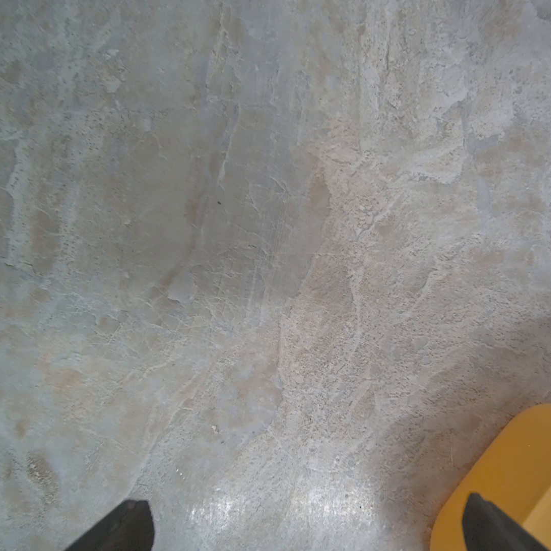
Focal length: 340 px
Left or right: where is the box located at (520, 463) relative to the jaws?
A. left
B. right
B
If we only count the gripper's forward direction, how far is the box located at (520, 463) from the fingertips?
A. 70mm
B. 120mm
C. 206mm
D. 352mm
A
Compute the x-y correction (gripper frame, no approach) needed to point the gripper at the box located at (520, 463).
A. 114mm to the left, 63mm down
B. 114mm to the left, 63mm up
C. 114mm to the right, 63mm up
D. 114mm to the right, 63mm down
D
